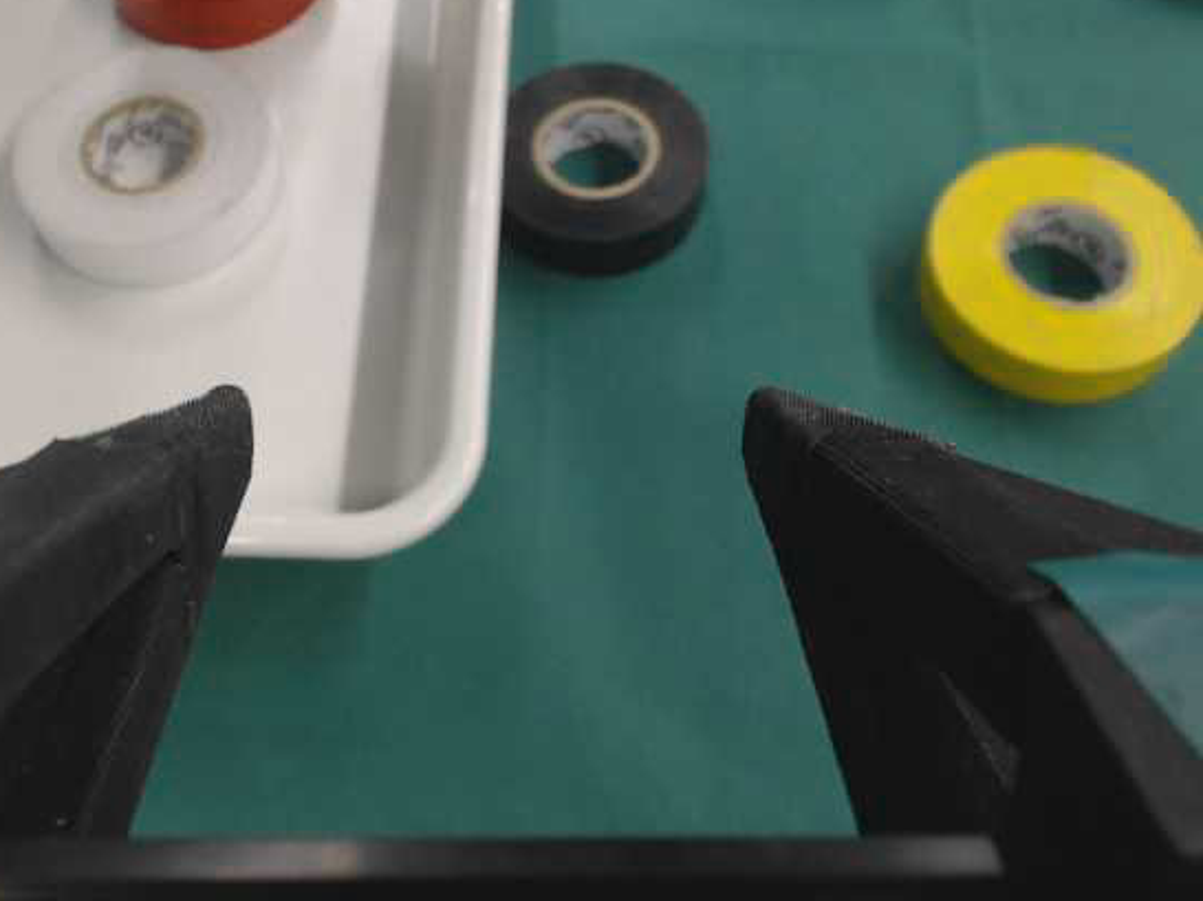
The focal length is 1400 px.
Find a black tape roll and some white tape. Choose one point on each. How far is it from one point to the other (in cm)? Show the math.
Black tape roll: at (618, 228), depth ≈ 40.0 cm
White tape: at (148, 164), depth ≈ 43.0 cm
Offset across the image ≈ 14.3 cm
Depth offset = 43.0 − 40.0 = 3.0 cm
Straight-line distance = √(offset across the image² + depth offset²) = √(14.3² + 3.0²) = 14.6 cm
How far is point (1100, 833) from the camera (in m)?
0.089
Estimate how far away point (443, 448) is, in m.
0.337
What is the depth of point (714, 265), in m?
0.413
